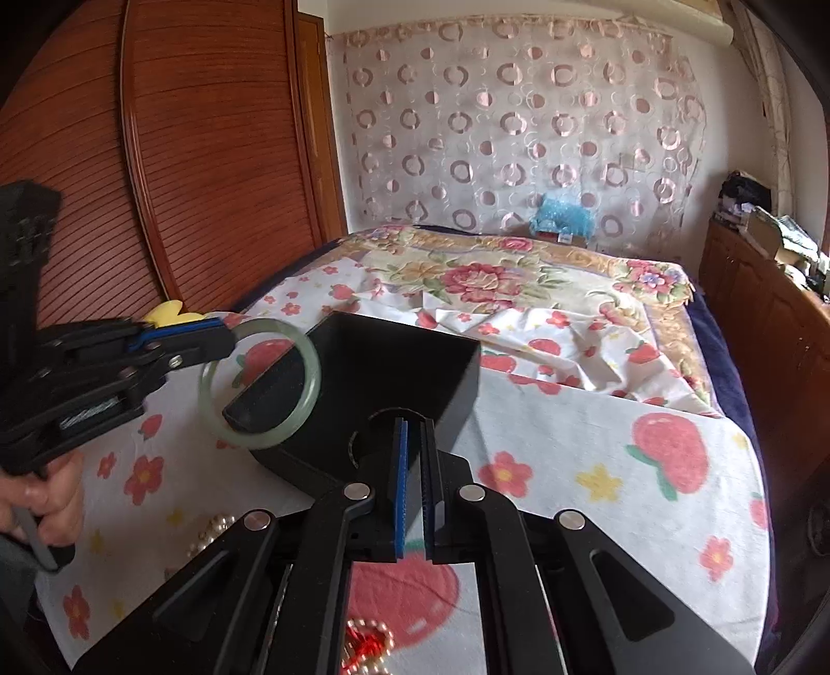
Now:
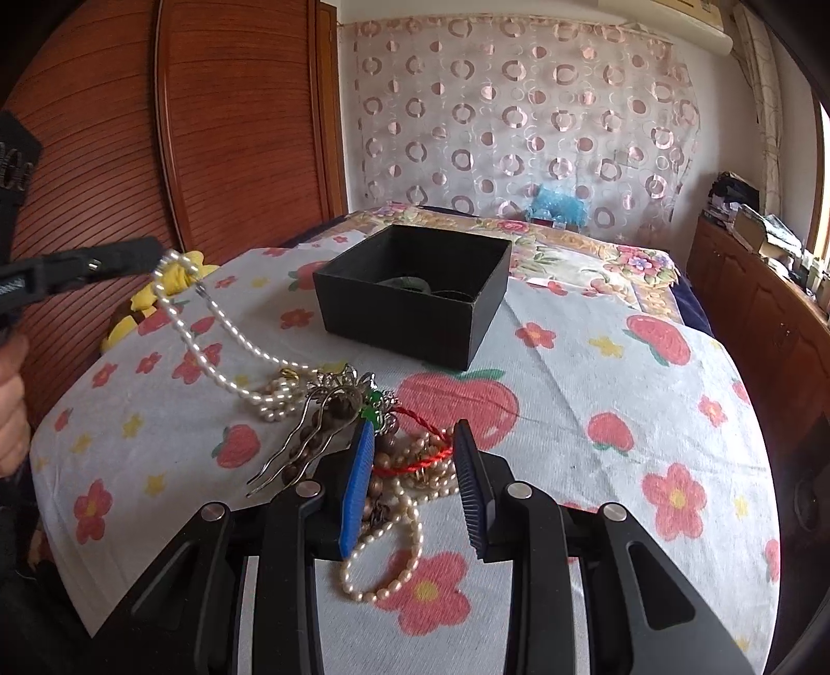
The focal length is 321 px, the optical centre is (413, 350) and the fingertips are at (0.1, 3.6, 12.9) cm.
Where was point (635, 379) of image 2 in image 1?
[627, 534]
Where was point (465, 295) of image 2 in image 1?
[422, 420]
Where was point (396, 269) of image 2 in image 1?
[350, 364]
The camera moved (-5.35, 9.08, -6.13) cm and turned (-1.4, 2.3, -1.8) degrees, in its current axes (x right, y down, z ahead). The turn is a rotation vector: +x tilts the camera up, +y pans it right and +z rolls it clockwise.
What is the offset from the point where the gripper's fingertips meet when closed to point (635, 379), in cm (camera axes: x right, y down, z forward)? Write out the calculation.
Match in image 1: (627, 534)
Lens distortion: too large to triangulate
Estimated depth ≈ 20.8 cm
Right of the camera ≈ 17.5 cm
Down from the camera ≈ 2.3 cm
From the fingertips = (right, down, depth) - fingertips = (17.5, 2.3, 20.8) - (0.1, 3.6, 12.9) = (17.4, -1.3, 7.9) cm
Between the fingers? no
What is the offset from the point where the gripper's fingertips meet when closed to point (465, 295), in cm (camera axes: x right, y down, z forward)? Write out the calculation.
Match in image 1: (422, 420)
Lens distortion: small
Corrected for the turn = (422, 420) rotated by (1.4, -2.3, 1.8) degrees = (407, 412)
Shift in y = 412 - 295 = 117 px
Pixels from centre = 412 - 350 = 62 px
Depth = (focal length · move down - pixels from centre · move ahead) / shift = (321 · 9.08 - 62 · (-6.13)) / 117 = (2914.68 - (-380.06)) / 117 = 3294.74 / 117 = 28.2 cm
Right of the camera = (x - centre x) · depth / focal length = (465 - 413) · 28.2 / 321 = 4.6 cm
Down from the camera = (y - centre y) · depth / focal length = (295 - 350) · 28.2 / 321 = -4.8 cm
From the fingertips = (right, down, depth) - fingertips = (4.6, -4.8, 28.2) - (0.1, 3.6, 12.9) = (4.5, -8.4, 15.3) cm
Between the fingers? no
